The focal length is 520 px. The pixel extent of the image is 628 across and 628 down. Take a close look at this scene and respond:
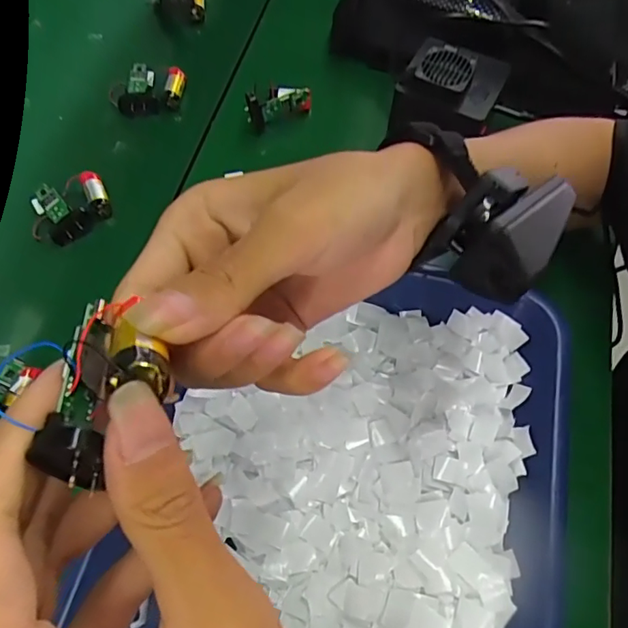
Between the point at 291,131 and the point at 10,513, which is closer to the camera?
the point at 10,513

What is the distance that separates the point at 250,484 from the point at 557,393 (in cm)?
19.6

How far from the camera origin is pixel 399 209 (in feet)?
0.66

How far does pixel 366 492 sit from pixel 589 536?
140mm

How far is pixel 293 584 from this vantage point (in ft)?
0.94

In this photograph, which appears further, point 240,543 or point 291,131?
point 291,131

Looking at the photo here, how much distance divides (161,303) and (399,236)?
10.6 cm

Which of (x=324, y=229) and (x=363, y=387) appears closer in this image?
(x=324, y=229)

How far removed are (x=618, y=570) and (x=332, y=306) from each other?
25.4 centimetres

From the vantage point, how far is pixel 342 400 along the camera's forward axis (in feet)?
1.08

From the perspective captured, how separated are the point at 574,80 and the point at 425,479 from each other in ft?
1.16

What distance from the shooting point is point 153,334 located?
0.14 metres

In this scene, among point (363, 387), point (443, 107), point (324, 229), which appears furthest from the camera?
point (443, 107)

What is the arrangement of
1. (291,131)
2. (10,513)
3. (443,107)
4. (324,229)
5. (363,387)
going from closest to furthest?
(10,513) → (324,229) → (363,387) → (443,107) → (291,131)

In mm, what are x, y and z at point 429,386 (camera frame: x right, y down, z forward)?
(75, 47, 339)

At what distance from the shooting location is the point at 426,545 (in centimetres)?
29.2

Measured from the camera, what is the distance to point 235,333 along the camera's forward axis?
156mm

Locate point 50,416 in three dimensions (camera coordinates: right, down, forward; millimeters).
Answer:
(-67, 26, 132)

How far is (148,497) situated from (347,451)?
20.6cm

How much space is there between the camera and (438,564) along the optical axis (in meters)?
0.29

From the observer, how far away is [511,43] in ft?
1.34

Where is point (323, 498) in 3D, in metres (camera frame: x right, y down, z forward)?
(0.005, 0.108, 0.305)

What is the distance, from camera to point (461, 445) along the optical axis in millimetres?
321
